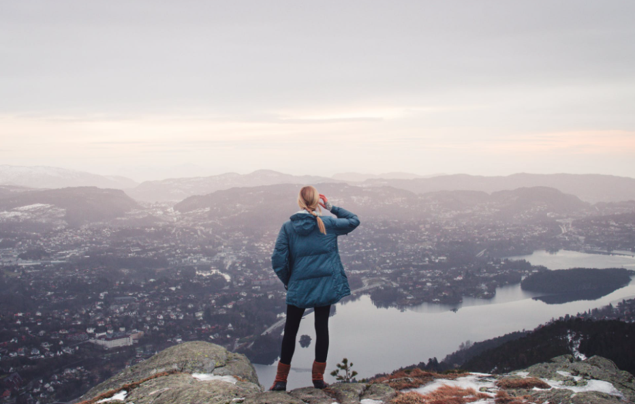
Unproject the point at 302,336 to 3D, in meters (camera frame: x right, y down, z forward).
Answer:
(-1.32, 11.37, 32.51)

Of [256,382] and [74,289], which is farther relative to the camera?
[74,289]

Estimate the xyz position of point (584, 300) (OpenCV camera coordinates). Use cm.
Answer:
(3326, 1241, 4950)

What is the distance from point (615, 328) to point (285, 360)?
32.8 metres

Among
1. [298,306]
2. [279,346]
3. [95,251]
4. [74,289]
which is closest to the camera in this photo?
[298,306]

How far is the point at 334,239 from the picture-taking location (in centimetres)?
436

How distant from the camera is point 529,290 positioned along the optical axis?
5371cm

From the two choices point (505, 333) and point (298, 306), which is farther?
point (505, 333)

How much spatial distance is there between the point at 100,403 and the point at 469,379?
16.9ft

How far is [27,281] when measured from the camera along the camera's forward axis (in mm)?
48132

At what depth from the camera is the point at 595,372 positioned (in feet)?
20.0

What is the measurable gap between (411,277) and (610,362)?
54.8m

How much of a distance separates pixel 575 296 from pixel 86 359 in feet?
182

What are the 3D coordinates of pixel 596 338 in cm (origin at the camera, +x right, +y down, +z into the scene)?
(1870, 921, 2666)

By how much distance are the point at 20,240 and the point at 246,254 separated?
4241cm

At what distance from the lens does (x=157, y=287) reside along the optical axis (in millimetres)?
49289

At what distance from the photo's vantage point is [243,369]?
674cm

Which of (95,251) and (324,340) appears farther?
(95,251)

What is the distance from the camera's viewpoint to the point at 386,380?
5.50 m

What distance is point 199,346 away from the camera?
296 inches

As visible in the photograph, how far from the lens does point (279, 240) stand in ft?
14.0

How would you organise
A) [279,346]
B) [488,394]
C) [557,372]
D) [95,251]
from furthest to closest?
[95,251], [279,346], [557,372], [488,394]

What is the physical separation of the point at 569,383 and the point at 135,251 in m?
72.4
